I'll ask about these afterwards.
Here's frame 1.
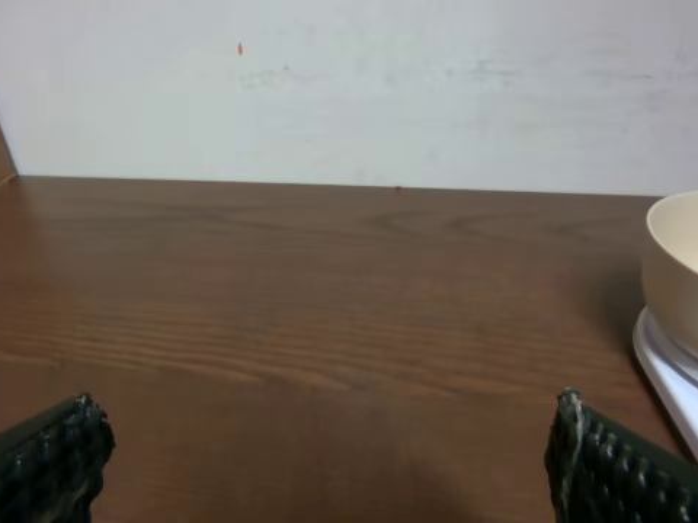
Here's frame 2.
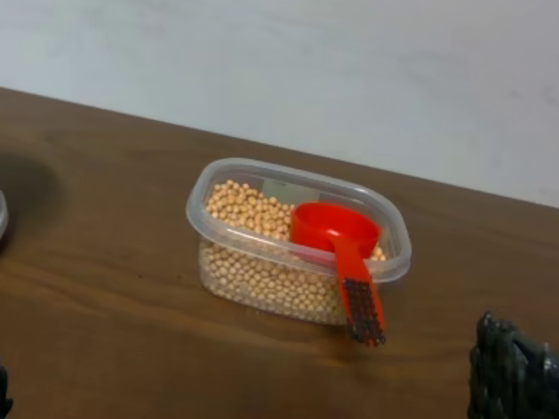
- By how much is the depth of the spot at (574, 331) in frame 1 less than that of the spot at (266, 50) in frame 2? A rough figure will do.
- 190 mm
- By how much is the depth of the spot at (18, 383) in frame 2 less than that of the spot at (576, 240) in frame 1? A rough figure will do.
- 243 mm
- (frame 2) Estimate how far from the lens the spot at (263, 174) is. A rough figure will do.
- 395 mm
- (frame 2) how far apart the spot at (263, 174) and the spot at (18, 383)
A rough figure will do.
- 233 mm
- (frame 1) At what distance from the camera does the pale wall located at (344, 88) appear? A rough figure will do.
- 549 mm
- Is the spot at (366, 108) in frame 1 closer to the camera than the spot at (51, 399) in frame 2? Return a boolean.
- false
